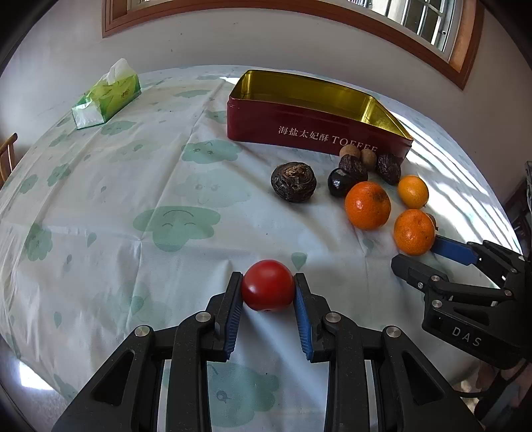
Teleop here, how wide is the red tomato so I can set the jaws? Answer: 2.8 centimeters
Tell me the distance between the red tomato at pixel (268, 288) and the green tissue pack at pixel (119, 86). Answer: 44.1 centimeters
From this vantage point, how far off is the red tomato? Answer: 10.0 centimeters
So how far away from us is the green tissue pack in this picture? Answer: 24.6 centimeters
